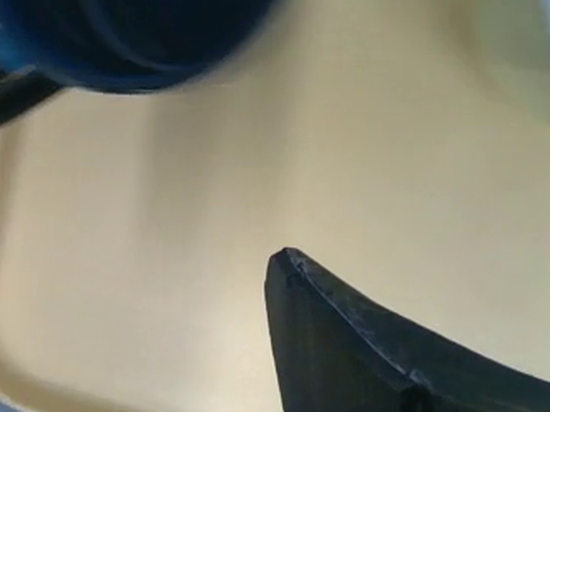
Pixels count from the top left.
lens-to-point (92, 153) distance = 26 centimeters
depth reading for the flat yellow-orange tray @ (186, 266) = 27 centimeters
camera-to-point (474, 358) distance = 9 centimeters
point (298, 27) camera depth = 26 centimeters
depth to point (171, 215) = 27 centimeters
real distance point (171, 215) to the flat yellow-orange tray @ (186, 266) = 2 centimeters
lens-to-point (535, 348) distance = 27 centimeters
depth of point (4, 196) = 27 centimeters
